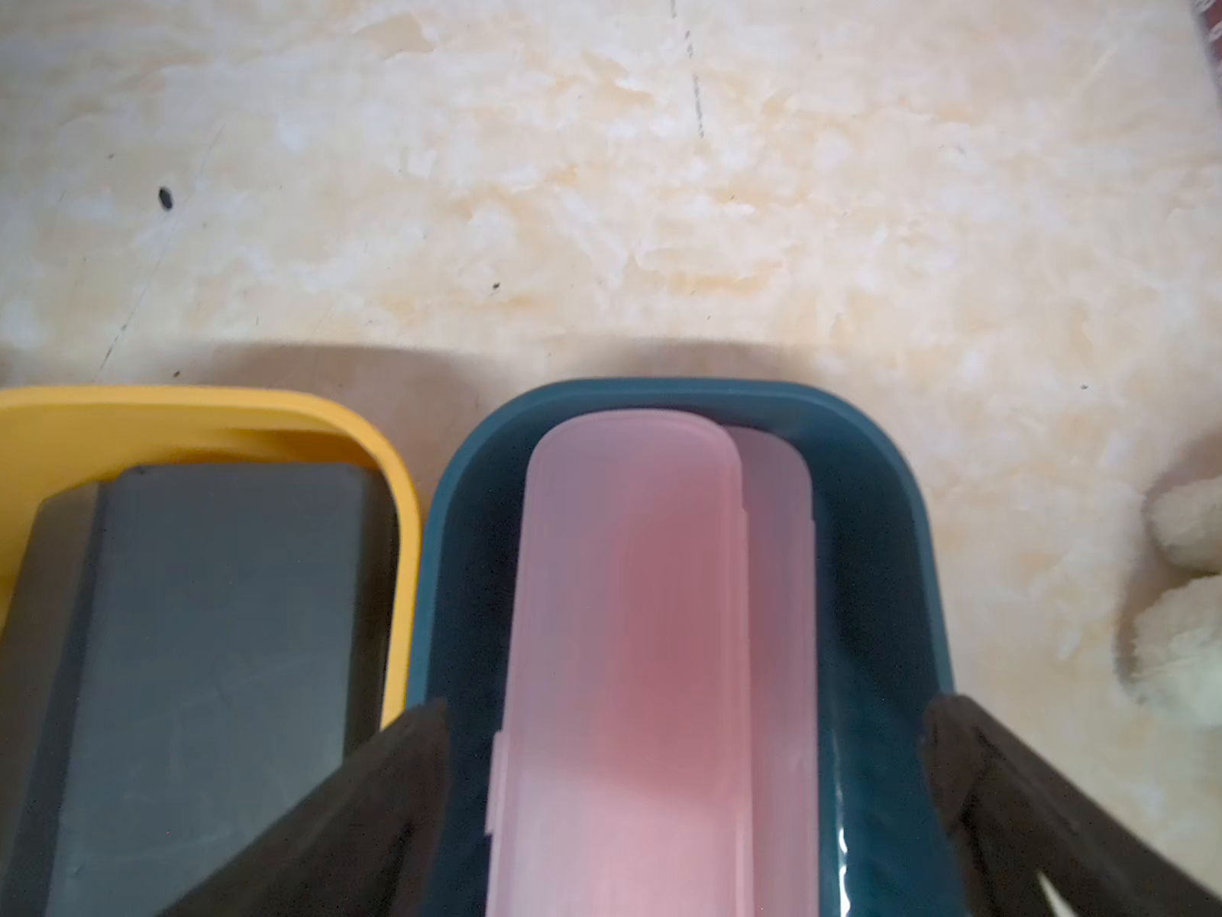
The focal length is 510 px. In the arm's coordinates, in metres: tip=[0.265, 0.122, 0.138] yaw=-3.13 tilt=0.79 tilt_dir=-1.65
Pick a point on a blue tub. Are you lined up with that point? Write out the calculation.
Blue tub: pixel (660, 392)
Going straight down, the gripper lands at: (668, 686)
Error right in the picture ≈ -0.008 m
Error up in the picture ≈ 0.097 m
Picture right, in the arm's axes = (cos(yaw), sin(yaw)) = (cos(-3.13), sin(-3.13)) = (-1.000, -0.012)
Picture up, in the arm's axes = (-sin(yaw), cos(yaw)) = (0.012, -1.000)
Move = error right × picture right + error up × picture up = -0.008 × (-1.000, -0.012) + 0.097 × (0.012, -1.000) = (0.009, -0.097) m
Target = tip + move = (0.265, 0.122) + (0.009, -0.097) = (0.274, 0.025) m
Length of the move = √(0.009² + (-0.097)²) = 0.097 m
Lined up (within 0.02 m)? 0.097 ≥ 0.02, so no
